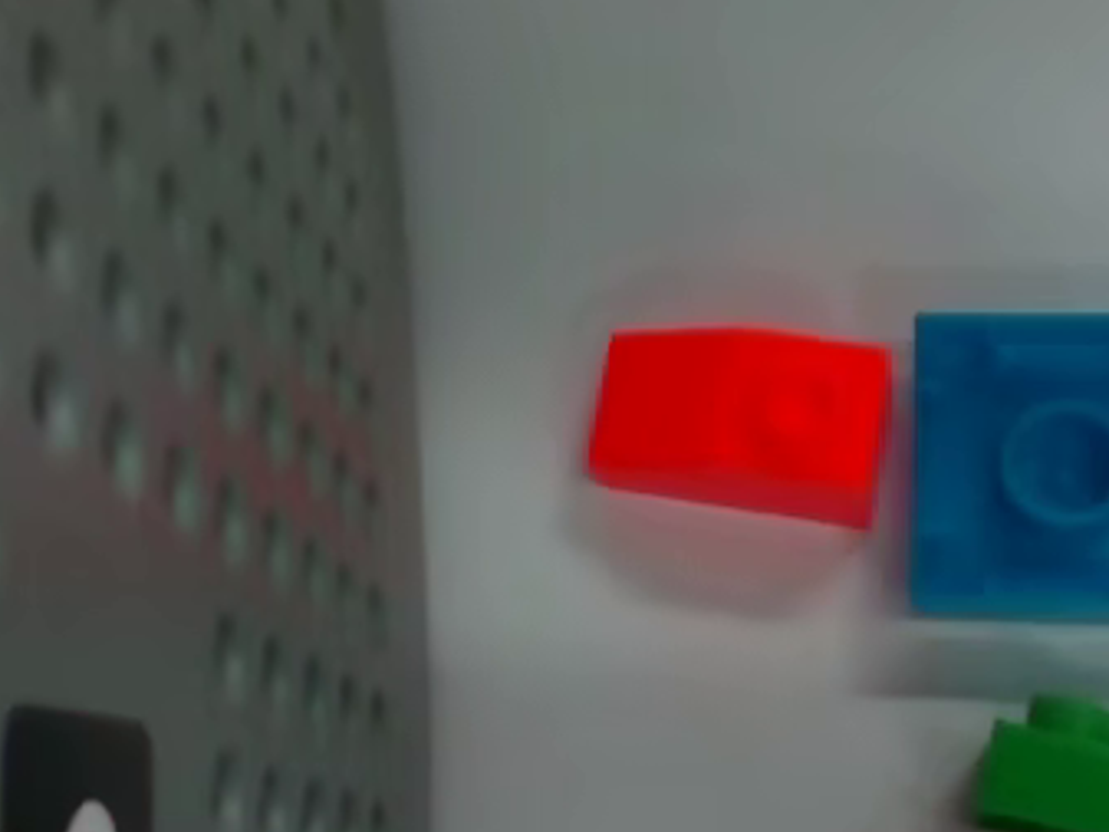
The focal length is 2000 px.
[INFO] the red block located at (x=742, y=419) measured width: 21 mm
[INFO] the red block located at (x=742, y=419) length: 33 mm
